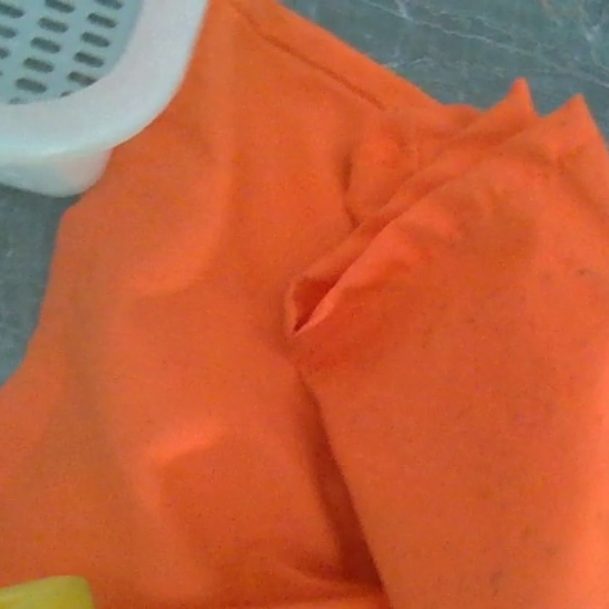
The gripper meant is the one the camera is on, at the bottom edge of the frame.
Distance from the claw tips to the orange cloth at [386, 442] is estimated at 4.6 in.
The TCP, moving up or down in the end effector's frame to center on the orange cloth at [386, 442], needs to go 1.7 in down.
